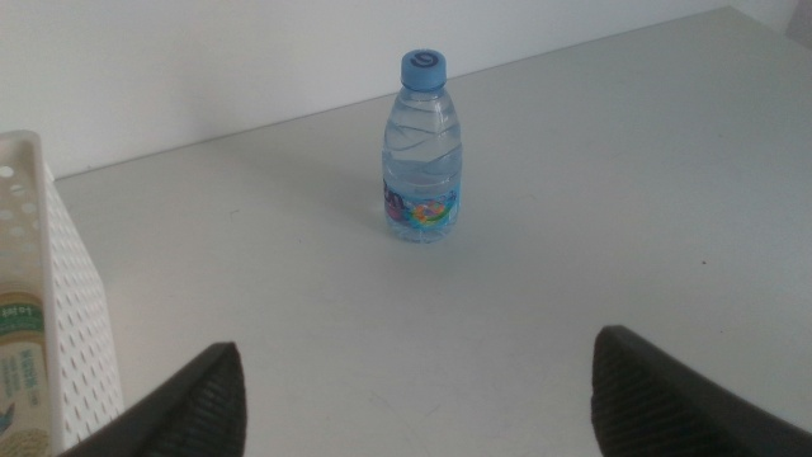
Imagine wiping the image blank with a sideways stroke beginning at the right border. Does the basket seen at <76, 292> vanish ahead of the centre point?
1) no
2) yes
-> 1)
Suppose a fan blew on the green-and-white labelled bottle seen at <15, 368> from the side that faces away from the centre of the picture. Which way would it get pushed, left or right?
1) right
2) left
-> 1)
